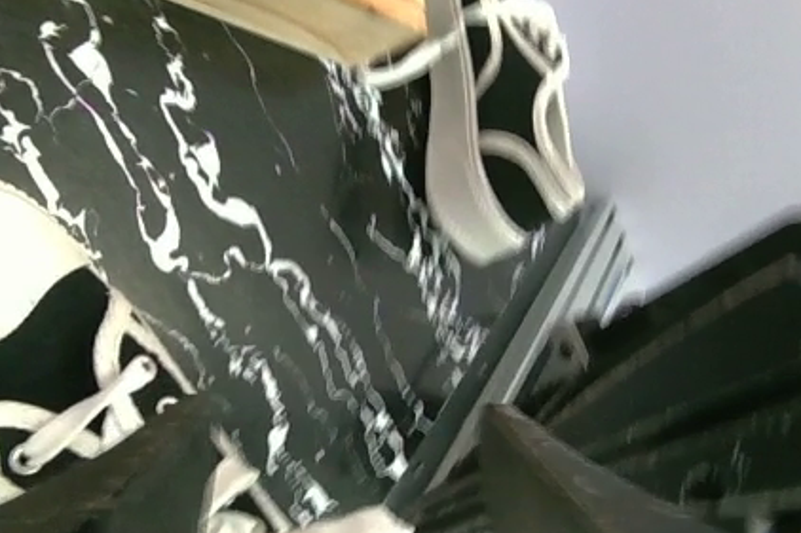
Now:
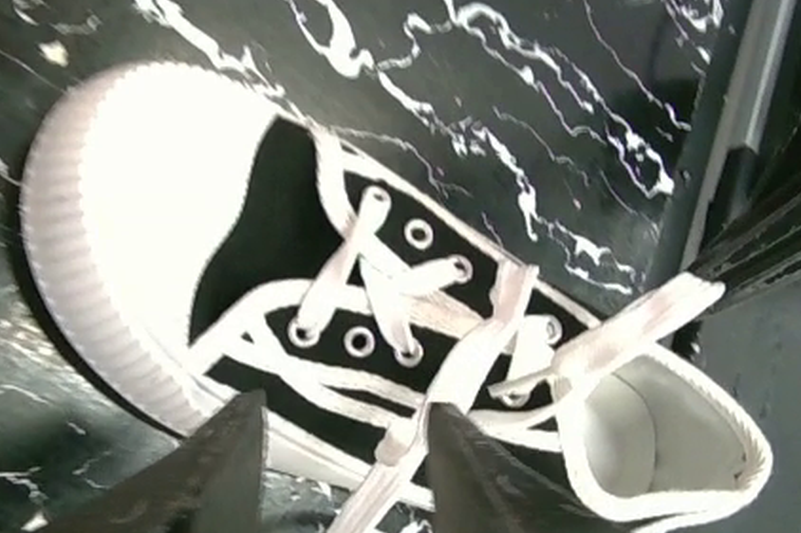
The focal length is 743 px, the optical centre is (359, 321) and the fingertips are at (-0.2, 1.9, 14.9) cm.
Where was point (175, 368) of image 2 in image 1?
out of view
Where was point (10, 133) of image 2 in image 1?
out of view
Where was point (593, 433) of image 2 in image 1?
out of view
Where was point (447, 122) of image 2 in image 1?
[232, 342]
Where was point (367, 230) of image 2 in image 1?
[124, 389]
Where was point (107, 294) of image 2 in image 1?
out of view
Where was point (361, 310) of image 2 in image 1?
[89, 456]
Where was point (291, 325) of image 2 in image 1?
[16, 448]
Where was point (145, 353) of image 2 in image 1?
out of view
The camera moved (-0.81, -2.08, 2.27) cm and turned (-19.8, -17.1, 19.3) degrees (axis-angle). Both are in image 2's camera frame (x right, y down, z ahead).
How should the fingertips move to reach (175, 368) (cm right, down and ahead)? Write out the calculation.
Match in image 1: out of view, so can't triangulate
Estimated depth ≈ 19.1 cm
Right of the camera = (x - centre x) * depth / focal length = (175 - 359) * 19.1 / 743 = -4.7 cm
Down from the camera = (y - centre y) * depth / focal length = (368 - 321) * 19.1 / 743 = 1.2 cm
Offset = (right, down, depth) - fingertips = (-4.7, 1.2, 19.1) - (-0.2, 1.9, 14.9) = (-4.5, -0.7, 4.2) cm
Between the fingers? no
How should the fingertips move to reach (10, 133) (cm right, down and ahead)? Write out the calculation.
Match in image 1: out of view, so can't triangulate
Estimated depth ≈ 20.8 cm
Right of the camera = (x - centre x) * depth / focal length = (10 - 359) * 20.8 / 743 = -9.8 cm
Down from the camera = (y - centre y) * depth / focal length = (133 - 321) * 20.8 / 743 = -5.3 cm
Offset = (right, down, depth) - fingertips = (-9.8, -5.3, 20.8) - (-0.2, 1.9, 14.9) = (-9.6, -7.2, 5.9) cm
Between the fingers? no
